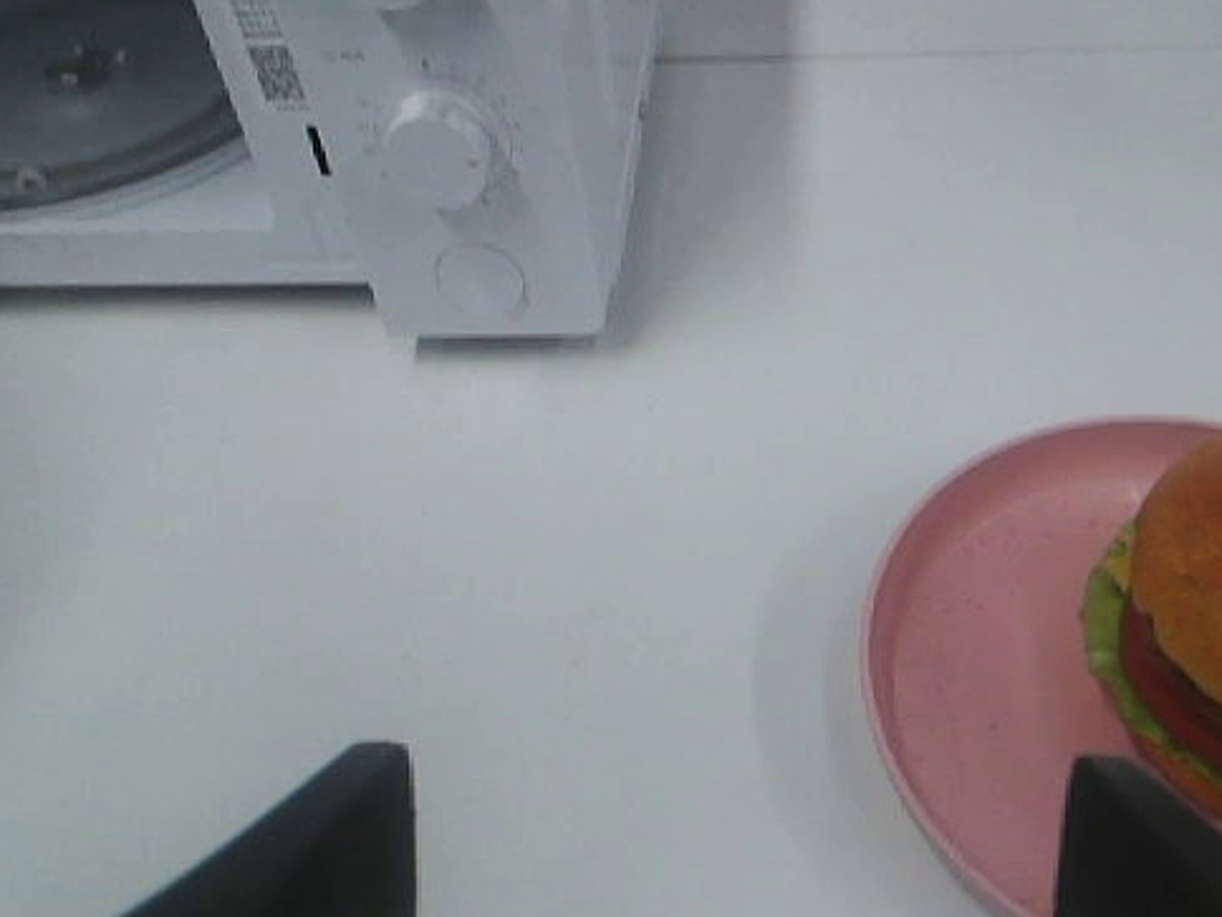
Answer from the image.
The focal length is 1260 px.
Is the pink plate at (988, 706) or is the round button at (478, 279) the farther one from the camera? The round button.
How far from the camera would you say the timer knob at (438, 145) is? 0.434 m.
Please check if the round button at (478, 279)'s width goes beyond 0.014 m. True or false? True.
